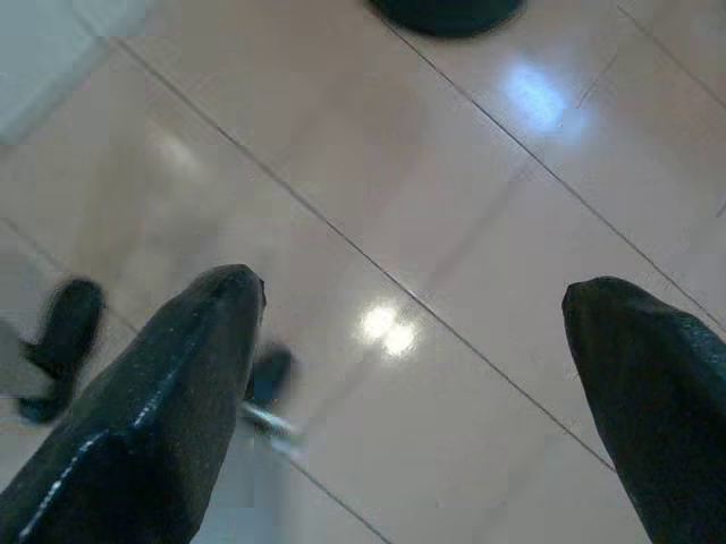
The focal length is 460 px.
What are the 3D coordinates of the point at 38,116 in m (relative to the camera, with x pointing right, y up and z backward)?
(-0.450, 0.208, -0.634)

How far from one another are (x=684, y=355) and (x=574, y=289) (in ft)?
0.111

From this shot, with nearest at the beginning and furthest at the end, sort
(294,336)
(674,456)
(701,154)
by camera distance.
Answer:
(674,456)
(294,336)
(701,154)

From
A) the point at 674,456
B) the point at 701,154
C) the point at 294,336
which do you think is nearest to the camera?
the point at 674,456

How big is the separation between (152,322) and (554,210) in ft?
2.540

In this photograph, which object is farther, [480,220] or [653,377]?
[480,220]

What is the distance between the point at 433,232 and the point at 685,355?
65.1 centimetres

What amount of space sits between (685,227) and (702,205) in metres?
0.059

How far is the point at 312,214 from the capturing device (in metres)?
0.684

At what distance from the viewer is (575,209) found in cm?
76.6

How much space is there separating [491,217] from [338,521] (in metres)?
0.509

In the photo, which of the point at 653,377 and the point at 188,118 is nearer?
the point at 653,377

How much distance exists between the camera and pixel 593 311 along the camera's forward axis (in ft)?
0.289

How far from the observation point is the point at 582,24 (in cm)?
81.8

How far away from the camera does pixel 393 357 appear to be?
2.240 ft

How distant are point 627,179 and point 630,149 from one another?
57 mm

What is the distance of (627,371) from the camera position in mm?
76

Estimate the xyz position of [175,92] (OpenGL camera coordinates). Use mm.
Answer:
(-275, 255, -670)

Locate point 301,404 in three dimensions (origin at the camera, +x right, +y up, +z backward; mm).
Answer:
(-89, -196, -655)

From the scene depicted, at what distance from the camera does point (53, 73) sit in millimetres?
637

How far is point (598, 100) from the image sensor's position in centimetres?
80.5

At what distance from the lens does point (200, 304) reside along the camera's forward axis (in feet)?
0.245

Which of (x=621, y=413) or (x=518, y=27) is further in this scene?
(x=518, y=27)
